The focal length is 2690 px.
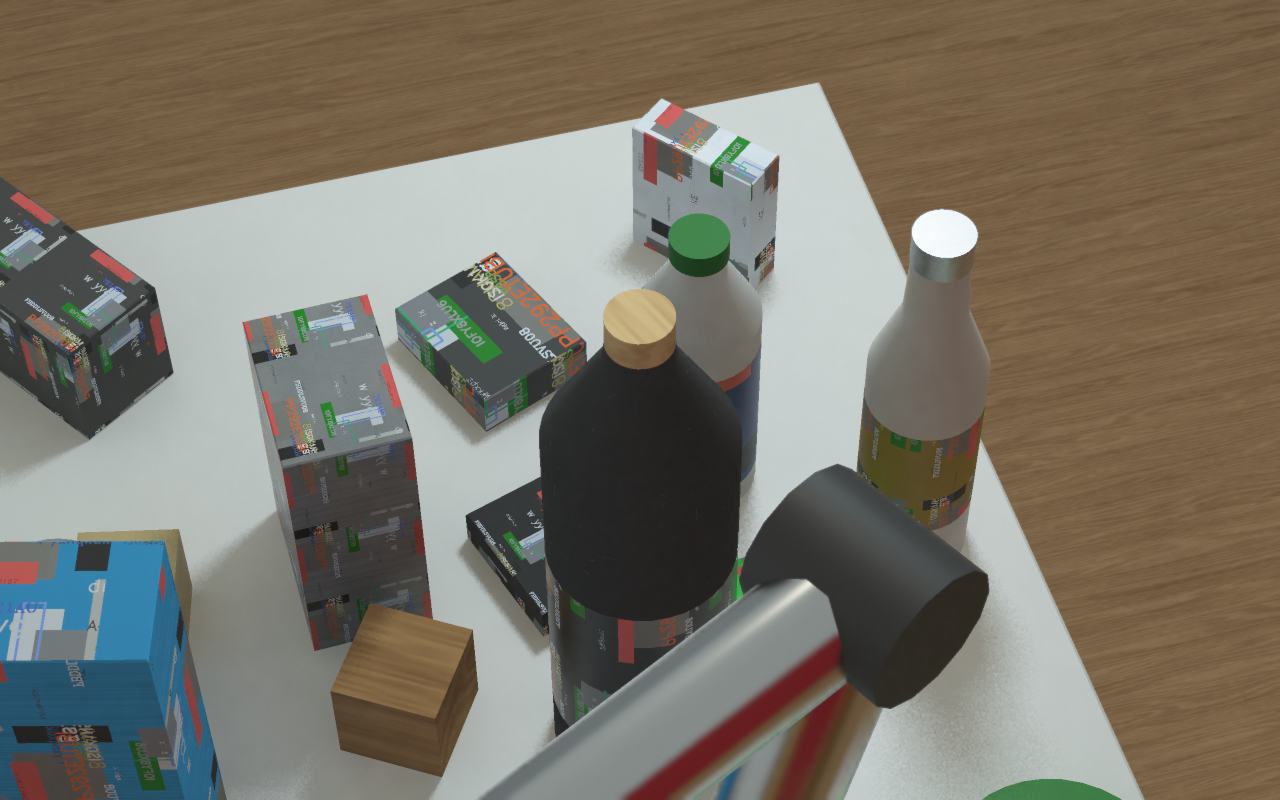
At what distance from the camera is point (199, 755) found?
122.6 centimetres

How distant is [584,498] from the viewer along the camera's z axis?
113.8 centimetres

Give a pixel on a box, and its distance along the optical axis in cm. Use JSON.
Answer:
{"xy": [491, 340], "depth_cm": 146.6}

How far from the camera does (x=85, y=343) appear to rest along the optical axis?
4.622ft

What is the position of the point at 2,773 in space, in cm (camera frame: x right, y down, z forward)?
(-27.7, 16.2, 116.9)

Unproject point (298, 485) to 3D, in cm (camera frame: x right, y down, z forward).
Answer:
(-16.0, 4.0, 126.5)

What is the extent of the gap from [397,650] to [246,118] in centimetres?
155.7

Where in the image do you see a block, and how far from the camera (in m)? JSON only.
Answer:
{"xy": [405, 689], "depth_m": 1.293}

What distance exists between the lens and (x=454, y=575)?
140.0 cm

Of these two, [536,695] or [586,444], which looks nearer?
[586,444]

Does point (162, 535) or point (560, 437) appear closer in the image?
point (560, 437)

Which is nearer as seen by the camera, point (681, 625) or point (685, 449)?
point (685, 449)

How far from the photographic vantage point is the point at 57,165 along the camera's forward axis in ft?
8.986

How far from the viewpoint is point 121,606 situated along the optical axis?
1.118m

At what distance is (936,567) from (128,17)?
84.76 inches

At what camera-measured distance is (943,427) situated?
1302mm

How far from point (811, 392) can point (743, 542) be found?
4.29 inches

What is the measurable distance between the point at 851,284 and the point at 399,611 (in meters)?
0.357

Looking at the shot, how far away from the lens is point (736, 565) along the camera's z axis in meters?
1.223
